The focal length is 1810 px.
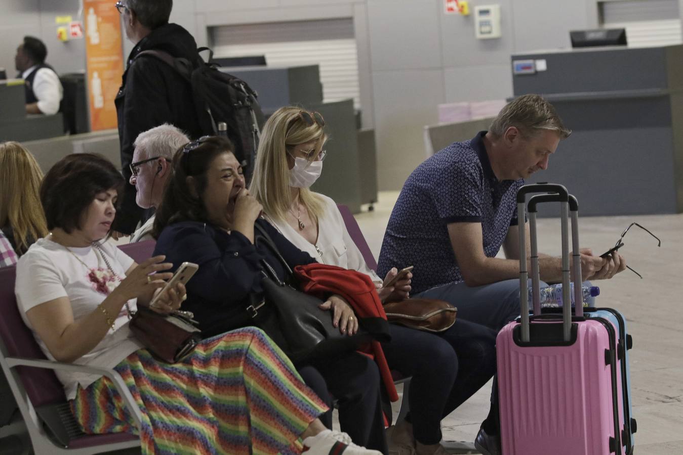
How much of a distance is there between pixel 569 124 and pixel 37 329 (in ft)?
39.0

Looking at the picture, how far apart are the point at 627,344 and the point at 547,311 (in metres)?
0.27

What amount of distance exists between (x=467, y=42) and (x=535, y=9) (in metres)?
1.01

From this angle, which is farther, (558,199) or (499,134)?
(499,134)

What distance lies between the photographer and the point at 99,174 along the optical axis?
15.9ft

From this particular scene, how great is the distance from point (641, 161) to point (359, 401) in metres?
11.1

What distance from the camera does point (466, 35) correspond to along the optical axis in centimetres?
2146

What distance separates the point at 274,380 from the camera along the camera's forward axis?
462cm

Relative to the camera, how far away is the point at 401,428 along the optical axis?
5744 millimetres

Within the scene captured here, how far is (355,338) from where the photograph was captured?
510 cm

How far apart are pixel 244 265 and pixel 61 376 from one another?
0.58 metres

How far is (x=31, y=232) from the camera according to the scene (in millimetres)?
5822

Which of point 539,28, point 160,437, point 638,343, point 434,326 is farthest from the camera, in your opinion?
point 539,28

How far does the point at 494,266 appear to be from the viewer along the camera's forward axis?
5.87 m

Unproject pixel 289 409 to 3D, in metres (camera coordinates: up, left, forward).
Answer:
(-0.46, 0.13, 4.60)

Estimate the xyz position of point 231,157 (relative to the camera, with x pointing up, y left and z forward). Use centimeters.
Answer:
(20, 32, 522)

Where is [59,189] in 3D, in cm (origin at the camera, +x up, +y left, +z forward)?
(10, 75, 480)

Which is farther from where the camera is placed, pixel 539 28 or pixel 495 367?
pixel 539 28

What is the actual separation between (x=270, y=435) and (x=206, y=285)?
0.51 m

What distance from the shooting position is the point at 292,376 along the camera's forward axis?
15.3 ft

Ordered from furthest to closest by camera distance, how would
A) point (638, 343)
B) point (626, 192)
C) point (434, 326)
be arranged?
point (626, 192), point (638, 343), point (434, 326)

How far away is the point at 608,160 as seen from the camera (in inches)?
627

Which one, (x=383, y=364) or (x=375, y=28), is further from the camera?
(x=375, y=28)
